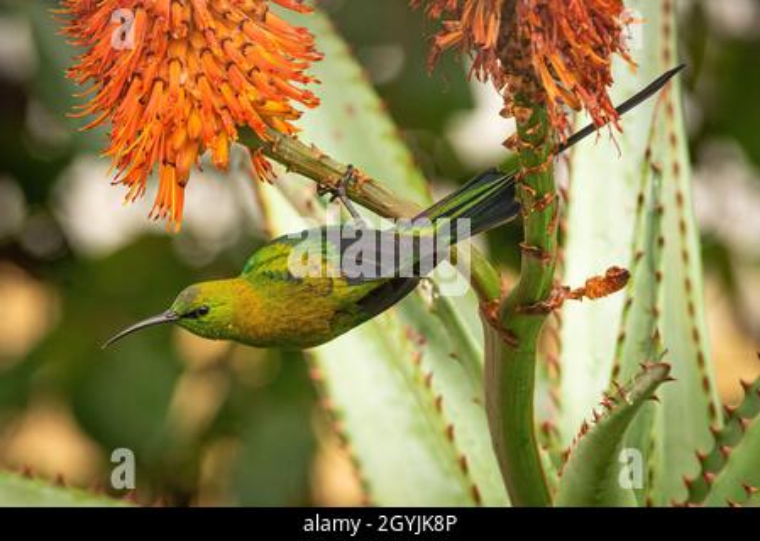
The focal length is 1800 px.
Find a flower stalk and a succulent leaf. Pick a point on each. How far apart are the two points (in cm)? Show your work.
Flower stalk: at (525, 315), depth ≈ 63.7 cm
Succulent leaf: at (606, 445), depth ≈ 67.7 cm
Gap in the image plane ≈ 6.0 cm
Depth gap = 67.7 − 63.7 = 4.0 cm
Straight-line distance = √(gap in the image plane² + depth gap²) = √(6.0² + 4.0²) = 7.2 cm
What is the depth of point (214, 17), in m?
0.581
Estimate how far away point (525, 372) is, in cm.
65.8
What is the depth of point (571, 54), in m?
0.575
